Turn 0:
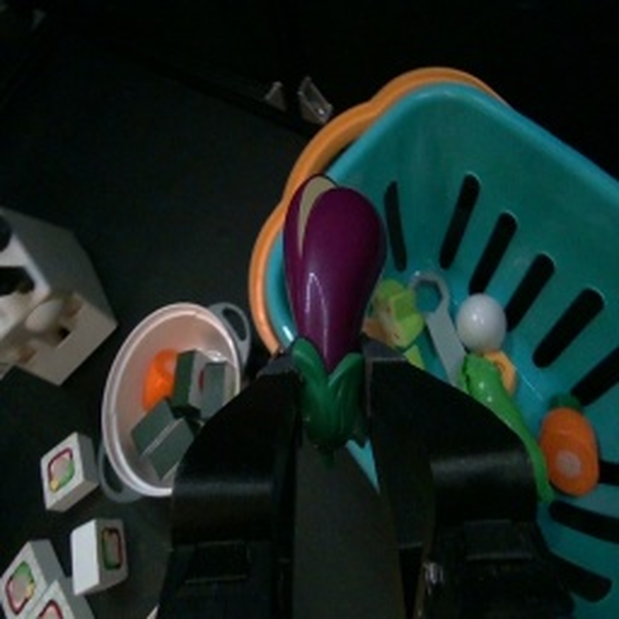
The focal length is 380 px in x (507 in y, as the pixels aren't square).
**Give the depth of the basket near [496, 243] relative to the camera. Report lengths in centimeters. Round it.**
roughly 27 cm

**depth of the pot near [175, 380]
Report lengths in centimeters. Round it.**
roughly 31 cm

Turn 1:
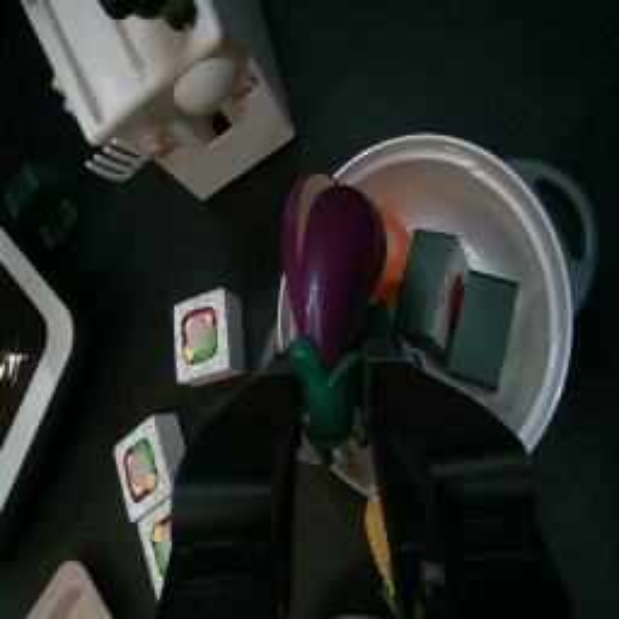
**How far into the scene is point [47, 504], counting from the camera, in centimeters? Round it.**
roughly 27 cm

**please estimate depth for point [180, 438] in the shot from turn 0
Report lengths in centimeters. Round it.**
roughly 29 cm

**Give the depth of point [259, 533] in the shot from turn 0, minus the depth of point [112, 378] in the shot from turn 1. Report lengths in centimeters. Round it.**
-19 cm

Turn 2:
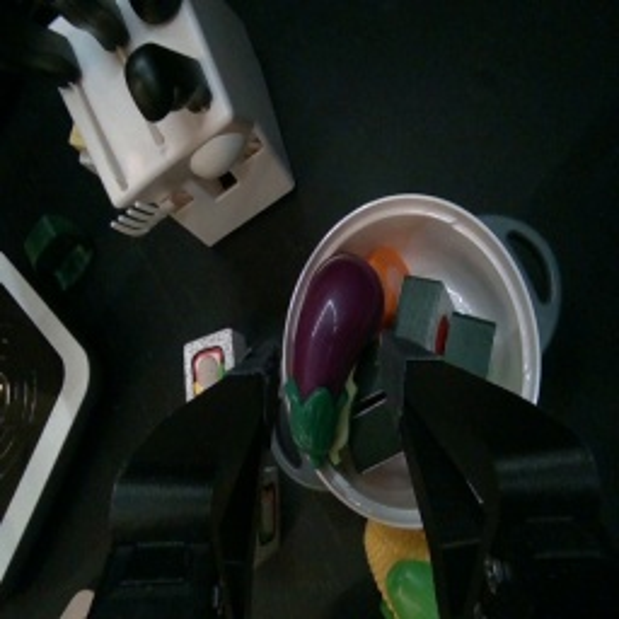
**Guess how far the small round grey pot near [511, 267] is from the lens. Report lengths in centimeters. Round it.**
roughly 16 cm

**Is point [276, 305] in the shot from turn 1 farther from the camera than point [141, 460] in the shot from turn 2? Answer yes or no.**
yes

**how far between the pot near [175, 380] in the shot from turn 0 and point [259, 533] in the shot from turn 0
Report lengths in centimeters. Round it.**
roughly 26 cm

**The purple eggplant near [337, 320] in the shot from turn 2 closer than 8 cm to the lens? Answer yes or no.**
no

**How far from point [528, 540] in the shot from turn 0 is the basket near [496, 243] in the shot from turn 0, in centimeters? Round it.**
roughly 23 cm

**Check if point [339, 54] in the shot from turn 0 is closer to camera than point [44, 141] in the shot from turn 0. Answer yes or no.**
yes

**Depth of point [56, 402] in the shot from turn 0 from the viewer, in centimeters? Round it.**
roughly 37 cm

